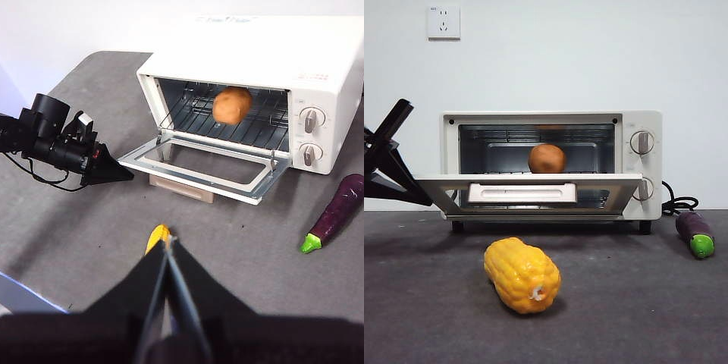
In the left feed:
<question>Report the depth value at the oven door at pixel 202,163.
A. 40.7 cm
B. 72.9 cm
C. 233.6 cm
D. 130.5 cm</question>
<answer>B</answer>
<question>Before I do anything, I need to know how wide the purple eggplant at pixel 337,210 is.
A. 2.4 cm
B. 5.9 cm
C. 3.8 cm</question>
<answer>C</answer>
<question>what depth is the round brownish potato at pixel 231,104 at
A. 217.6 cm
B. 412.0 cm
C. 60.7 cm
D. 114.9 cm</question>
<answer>C</answer>
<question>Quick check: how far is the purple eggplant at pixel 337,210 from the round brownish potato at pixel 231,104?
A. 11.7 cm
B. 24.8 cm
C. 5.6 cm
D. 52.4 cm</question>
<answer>B</answer>
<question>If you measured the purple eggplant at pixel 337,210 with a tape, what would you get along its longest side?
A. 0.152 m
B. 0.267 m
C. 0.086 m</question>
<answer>A</answer>
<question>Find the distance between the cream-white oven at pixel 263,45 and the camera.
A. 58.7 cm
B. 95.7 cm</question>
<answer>A</answer>
